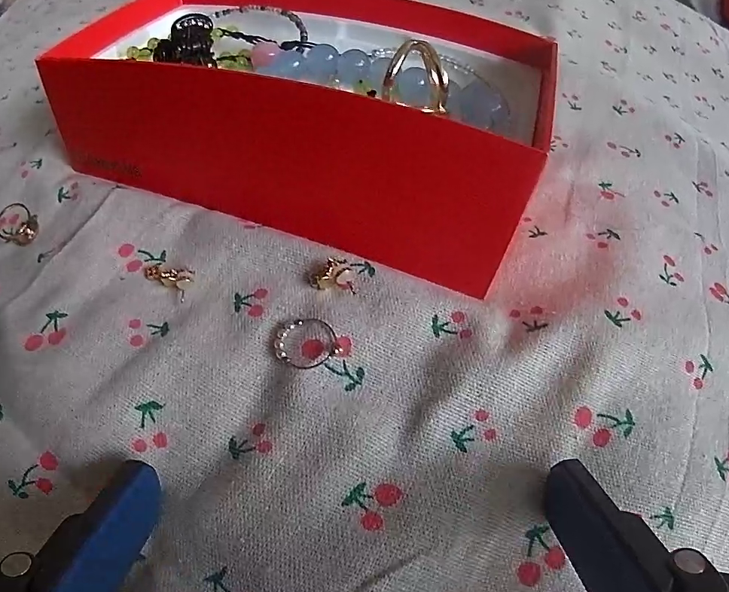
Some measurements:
> The spot at pixel x=231, y=86 vs the spot at pixel x=477, y=101, which is nearer the lens?
a: the spot at pixel x=231, y=86 b: the spot at pixel x=477, y=101
a
> Need depth of the spot at pixel x=138, y=495 from the camera.
a: 15.3cm b: 4.9cm c: 8.6cm
c
> Guess how far the spot at pixel x=603, y=132 is from the lens.
a: 20.6cm b: 3.5cm c: 11.4cm d: 6.4cm
a
> 51cm: is the spot at pixel x=595, y=117 farther than that from the camera?
a: Yes b: No
b
